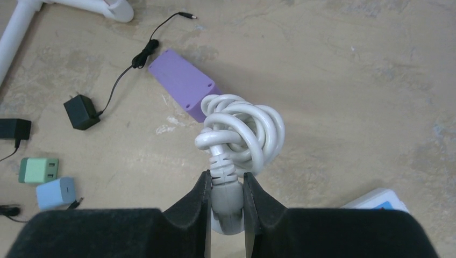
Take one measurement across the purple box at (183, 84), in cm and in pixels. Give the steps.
Real size ≈ 5.0 cm
Edges: (172, 97), (197, 69)
Apparent size = sqrt((197 - 172)^2 + (97 - 69)^2) = 38 px
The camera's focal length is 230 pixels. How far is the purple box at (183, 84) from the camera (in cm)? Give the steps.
Distance = focal length * real size / apparent size = 230 * 5.0 / 38 = 30.3 cm
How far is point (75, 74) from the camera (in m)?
0.42
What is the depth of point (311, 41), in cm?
38.1
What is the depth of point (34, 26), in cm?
44.7
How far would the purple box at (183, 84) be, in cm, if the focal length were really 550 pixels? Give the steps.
Distance = focal length * real size / apparent size = 550 * 5.0 / 38 = 72.4 cm
